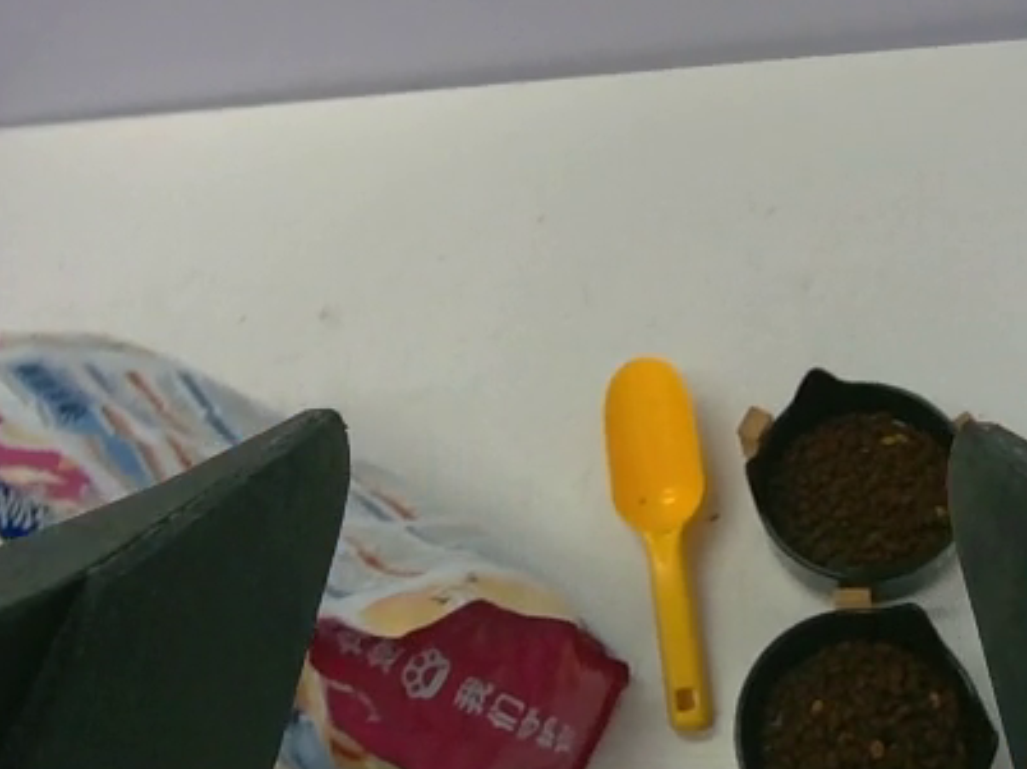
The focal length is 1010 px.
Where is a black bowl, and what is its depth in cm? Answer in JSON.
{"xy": [890, 624], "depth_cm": 53.8}
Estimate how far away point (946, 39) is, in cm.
87.4
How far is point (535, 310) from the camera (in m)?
0.771
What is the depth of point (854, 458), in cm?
61.6
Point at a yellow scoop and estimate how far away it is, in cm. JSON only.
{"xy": [652, 440], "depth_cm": 63.8}
